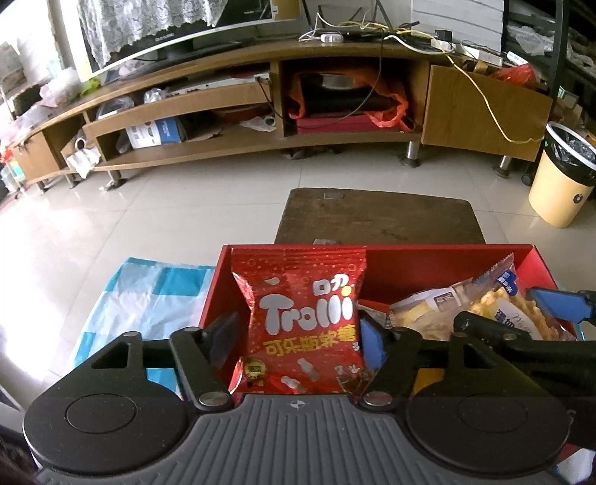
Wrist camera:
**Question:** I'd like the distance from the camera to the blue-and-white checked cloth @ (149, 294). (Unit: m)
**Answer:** 0.267 m

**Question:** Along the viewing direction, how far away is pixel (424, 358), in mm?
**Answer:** 87 mm

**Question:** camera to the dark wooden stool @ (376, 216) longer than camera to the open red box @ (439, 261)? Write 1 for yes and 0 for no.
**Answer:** 1

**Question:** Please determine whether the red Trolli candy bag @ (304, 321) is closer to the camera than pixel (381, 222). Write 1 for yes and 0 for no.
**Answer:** 1

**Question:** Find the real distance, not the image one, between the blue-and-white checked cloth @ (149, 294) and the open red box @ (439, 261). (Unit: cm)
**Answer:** 28.3 cm

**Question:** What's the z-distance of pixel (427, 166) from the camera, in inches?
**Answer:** 32.5 in

